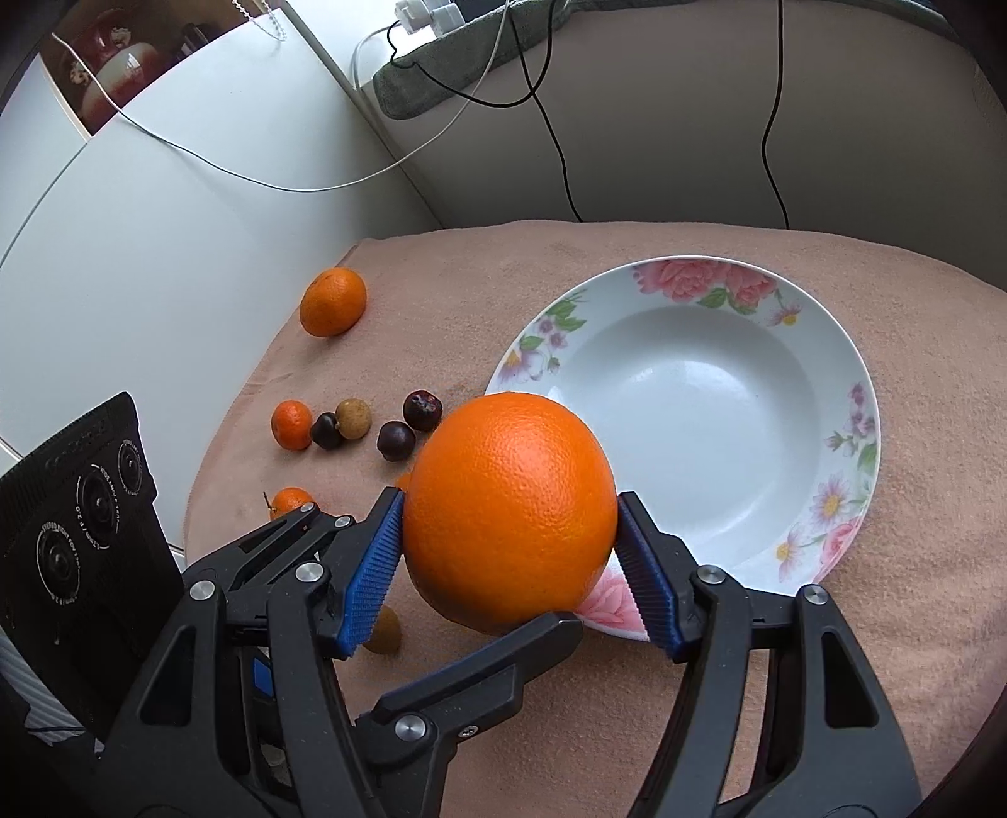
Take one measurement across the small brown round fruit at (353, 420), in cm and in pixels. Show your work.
Real size ≈ 2.9 cm
Edge pixels: (353, 398), (353, 439)
Size in the image = 439 - 398 = 41 px
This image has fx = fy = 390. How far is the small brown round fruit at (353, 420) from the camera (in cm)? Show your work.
Distance from the camera = focal length · real size / size in the image = 390 · 2.9 / 41 = 27.6 cm
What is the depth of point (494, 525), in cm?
9.0
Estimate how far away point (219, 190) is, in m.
0.307
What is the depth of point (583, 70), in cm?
26.5
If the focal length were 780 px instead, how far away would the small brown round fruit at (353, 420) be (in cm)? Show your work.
Distance from the camera = focal length · real size / size in the image = 780 · 2.9 / 41 = 55.2 cm
